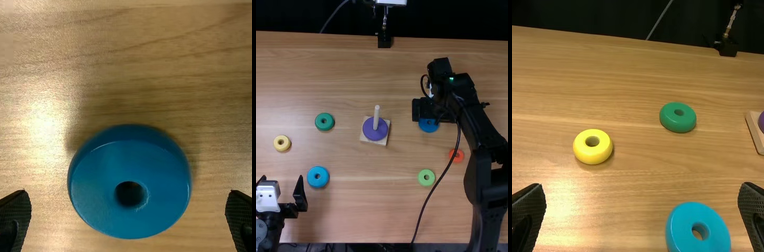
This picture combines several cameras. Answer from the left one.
What is the distance between the camera and pixel (114, 162) in millimeters? Roughly is fine.
Roughly 99 millimetres.

Of pixel (227, 41) and pixel (250, 175), which has the smaller depth?
Pixel (227, 41).

Say the depth of pixel (219, 48). Use millimeters. Roughly is fine.
Roughly 98 millimetres.

how far away is pixel (63, 239) from the camera in this shot
Use millimeters. Roughly is fine.
Roughly 144 millimetres.

